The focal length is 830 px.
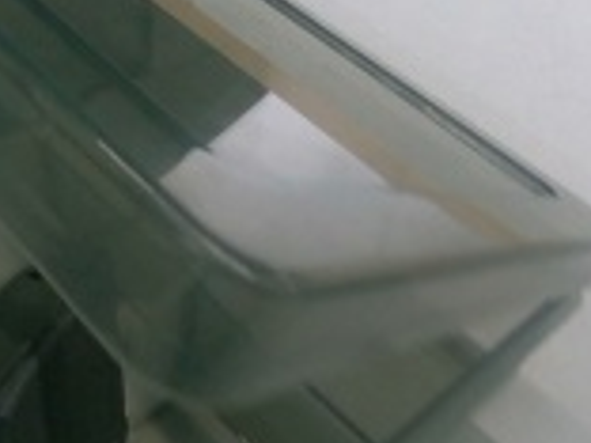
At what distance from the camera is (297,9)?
29.3 centimetres

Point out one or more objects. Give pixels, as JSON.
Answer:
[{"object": "lifted lid", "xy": [138, 111]}]

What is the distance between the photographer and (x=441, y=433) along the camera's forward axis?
0.142 meters

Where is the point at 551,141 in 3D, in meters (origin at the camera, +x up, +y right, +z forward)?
(0.025, 0.082, 0.262)

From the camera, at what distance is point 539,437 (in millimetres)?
186

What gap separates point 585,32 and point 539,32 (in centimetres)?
1.9

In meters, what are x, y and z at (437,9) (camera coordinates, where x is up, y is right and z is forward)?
(0.078, 0.053, 0.307)

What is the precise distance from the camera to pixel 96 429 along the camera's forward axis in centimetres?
8.7

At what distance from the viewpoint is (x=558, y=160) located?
25.6cm

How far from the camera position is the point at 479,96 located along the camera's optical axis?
10.77 inches

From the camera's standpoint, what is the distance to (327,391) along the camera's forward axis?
7.19 inches

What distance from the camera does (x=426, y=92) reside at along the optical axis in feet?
0.888
